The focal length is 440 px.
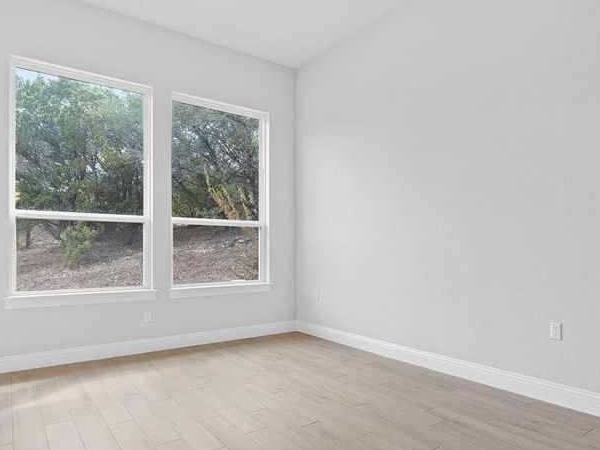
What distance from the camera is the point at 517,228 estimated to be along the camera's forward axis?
9.52 feet

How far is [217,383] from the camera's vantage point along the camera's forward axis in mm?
3108

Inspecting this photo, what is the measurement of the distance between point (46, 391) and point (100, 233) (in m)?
1.42

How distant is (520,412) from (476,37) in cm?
260

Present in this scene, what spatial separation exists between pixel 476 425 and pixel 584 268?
1.15m

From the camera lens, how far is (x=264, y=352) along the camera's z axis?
398cm

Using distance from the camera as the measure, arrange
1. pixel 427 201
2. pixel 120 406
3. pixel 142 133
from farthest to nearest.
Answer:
pixel 142 133 > pixel 427 201 > pixel 120 406

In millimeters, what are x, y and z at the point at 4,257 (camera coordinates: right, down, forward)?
(-2267, 256, 3448)

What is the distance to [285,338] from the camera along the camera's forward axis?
15.0 ft

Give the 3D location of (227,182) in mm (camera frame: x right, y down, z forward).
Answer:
(-768, -447, 4723)

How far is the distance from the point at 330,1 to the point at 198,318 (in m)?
3.14

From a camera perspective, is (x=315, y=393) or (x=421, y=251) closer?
(x=315, y=393)

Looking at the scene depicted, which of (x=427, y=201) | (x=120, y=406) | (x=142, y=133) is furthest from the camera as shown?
(x=142, y=133)

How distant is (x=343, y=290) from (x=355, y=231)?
2.01 ft

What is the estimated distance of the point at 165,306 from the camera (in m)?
4.14

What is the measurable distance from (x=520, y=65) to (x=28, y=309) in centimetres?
407

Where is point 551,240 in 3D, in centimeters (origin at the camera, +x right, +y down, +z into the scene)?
(161, 10, 271)

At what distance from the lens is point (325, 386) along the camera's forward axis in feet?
9.94

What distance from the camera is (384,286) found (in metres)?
3.89

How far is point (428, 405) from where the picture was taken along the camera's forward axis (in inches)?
104

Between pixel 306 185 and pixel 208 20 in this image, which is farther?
pixel 306 185

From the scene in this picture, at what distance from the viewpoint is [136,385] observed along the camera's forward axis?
3074mm

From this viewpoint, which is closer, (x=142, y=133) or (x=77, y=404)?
(x=77, y=404)
